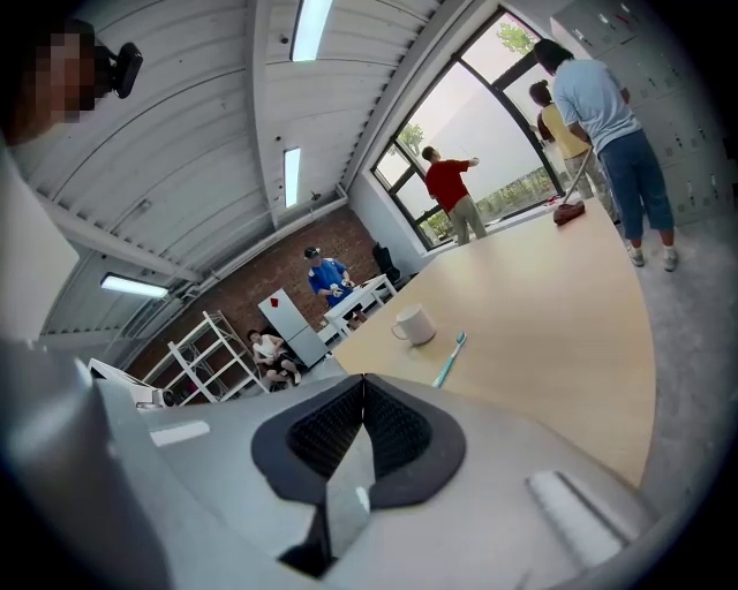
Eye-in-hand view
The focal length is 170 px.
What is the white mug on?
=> The white mug is on a light wood-coloured table.
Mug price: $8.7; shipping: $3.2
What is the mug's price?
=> The mug's price is $8.7.
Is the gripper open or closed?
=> It looks closed.
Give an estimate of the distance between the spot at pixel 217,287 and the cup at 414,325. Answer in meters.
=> approx. 3.90 m
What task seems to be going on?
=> The gripper seems to be getting ready to pick up the toothbrush or the mug.
